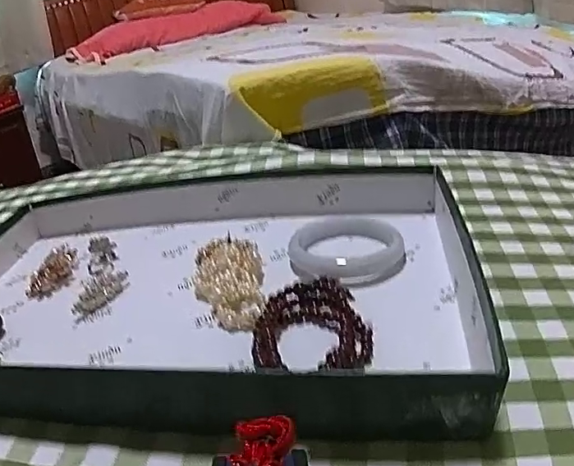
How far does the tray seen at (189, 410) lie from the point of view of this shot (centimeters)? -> 18.3 cm.
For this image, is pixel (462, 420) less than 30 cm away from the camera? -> yes
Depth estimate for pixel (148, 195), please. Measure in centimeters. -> Estimated at 37.7 cm.
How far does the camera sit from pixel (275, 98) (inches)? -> About 24.1 in from the camera.
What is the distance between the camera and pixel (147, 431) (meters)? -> 0.193 m or so.
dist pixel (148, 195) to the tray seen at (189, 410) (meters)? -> Just about 0.228 m.
